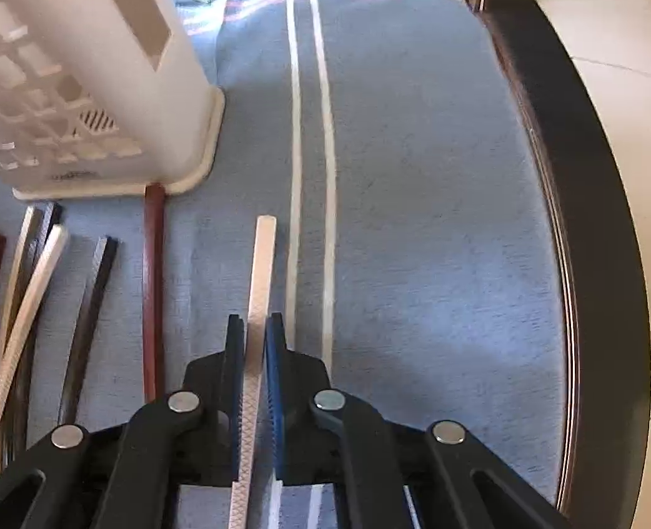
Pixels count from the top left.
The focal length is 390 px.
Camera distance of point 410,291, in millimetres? 131
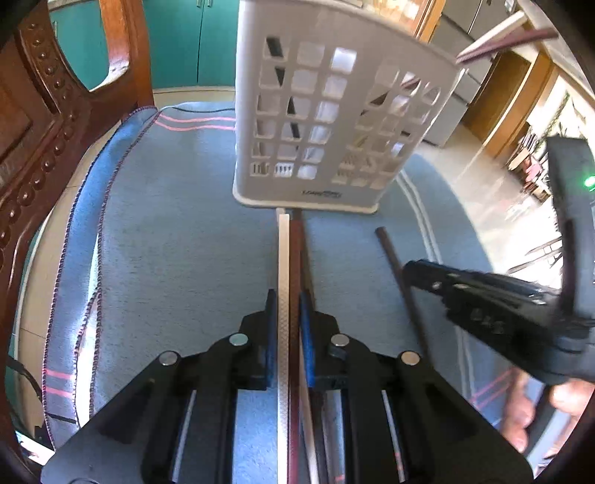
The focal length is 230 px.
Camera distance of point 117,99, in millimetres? 118
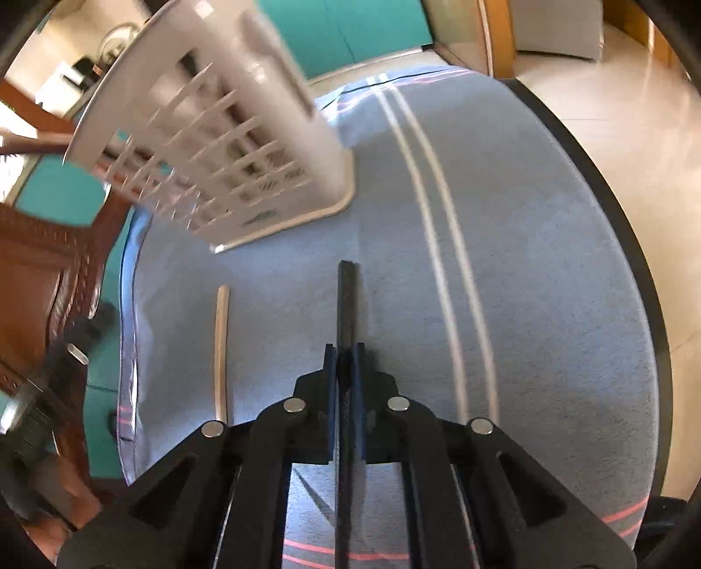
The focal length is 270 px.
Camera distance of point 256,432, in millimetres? 61
